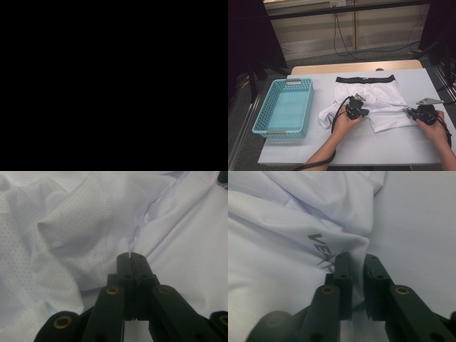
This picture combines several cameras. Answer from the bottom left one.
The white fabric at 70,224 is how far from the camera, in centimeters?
7.7cm
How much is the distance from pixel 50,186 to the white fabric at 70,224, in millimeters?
65mm
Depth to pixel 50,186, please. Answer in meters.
0.121m
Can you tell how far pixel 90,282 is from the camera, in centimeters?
9.3cm
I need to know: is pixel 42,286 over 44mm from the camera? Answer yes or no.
yes
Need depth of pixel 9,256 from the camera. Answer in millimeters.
103mm
